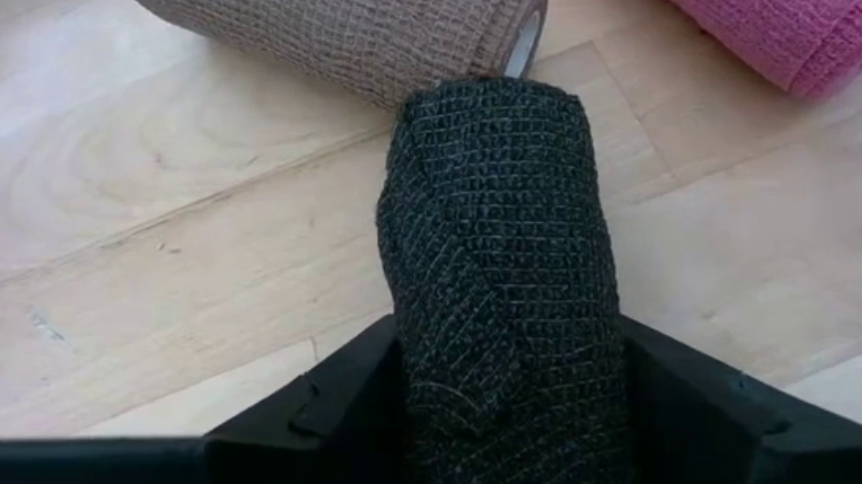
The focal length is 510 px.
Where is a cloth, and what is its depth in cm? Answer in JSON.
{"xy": [496, 256], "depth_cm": 7.8}
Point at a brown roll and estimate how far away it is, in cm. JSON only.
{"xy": [392, 21], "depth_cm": 10.7}
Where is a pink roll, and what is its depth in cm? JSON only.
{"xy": [807, 11], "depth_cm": 9.7}
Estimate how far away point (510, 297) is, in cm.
7.7
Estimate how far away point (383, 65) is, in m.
0.11
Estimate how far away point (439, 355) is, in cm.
7.6
